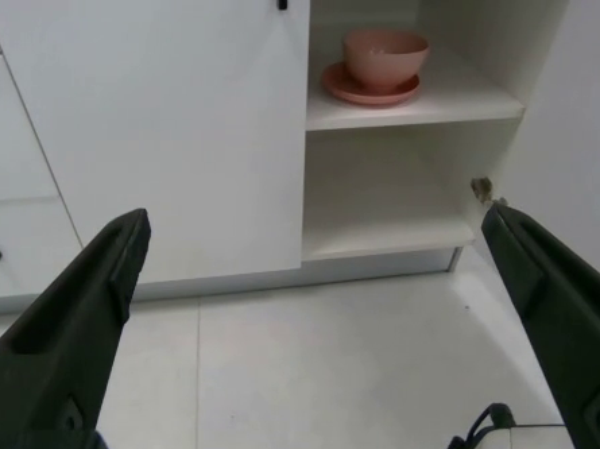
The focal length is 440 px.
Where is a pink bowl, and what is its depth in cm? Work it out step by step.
Pixel: (375, 65)
Edges: (345, 61), (424, 61)
Size in the image = 424 − 345 = 79 px
Actual size ≈ 12.4 cm
Distance = focal length × actual size / size in the image = 440 × 12.4 / 79 = 69.1 cm
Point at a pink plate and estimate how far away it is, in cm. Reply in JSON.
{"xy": [345, 88], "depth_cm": 72.9}
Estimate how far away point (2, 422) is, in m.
0.07
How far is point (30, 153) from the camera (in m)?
0.63
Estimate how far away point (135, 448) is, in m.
0.70
